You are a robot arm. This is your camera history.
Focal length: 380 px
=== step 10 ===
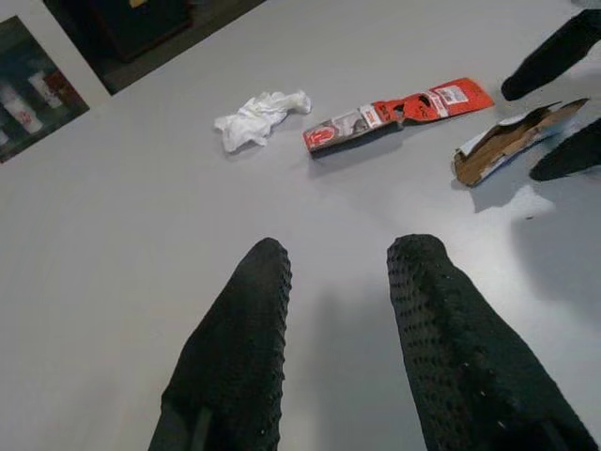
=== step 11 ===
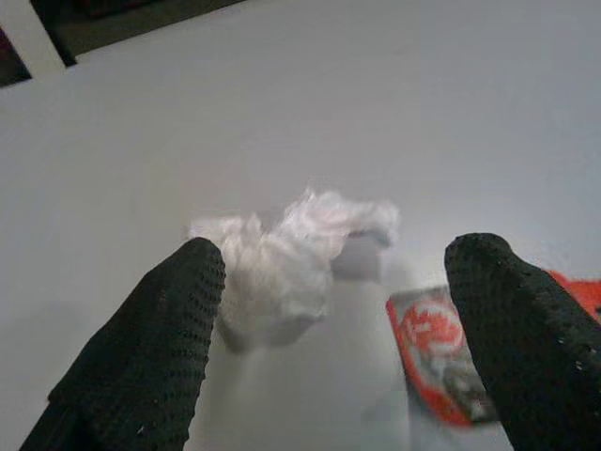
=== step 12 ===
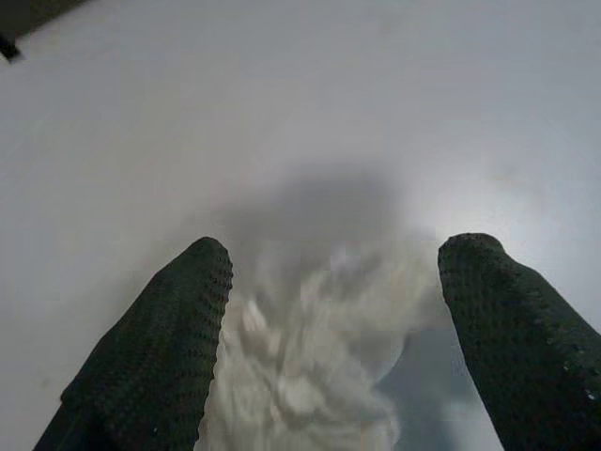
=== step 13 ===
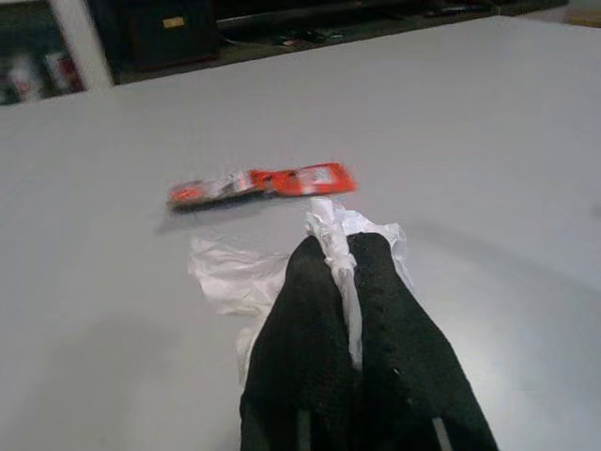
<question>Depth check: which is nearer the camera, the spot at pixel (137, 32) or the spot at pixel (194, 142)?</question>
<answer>spot at pixel (194, 142)</answer>
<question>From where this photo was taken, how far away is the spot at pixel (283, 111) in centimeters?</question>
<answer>46.9</answer>
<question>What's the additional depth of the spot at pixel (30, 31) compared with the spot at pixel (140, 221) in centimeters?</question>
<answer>56.4</answer>
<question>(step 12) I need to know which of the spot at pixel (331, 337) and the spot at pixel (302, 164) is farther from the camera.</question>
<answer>spot at pixel (302, 164)</answer>
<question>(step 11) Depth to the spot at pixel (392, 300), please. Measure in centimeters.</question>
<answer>18.3</answer>
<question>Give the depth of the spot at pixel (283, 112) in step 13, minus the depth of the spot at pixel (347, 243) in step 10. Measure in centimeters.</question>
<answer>20.5</answer>
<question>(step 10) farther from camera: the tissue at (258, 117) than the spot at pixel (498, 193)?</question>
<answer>yes</answer>
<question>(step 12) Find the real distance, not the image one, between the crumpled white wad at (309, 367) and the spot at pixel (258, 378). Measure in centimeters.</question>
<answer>1.6</answer>
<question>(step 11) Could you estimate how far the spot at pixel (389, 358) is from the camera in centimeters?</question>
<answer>16.8</answer>
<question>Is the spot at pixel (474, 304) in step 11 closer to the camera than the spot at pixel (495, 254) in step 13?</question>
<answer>yes</answer>
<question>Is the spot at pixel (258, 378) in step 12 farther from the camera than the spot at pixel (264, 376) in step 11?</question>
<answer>no</answer>
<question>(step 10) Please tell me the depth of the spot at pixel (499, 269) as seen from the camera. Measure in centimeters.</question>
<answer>22.0</answer>
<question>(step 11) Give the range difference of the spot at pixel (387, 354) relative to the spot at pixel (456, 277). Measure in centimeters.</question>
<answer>7.2</answer>
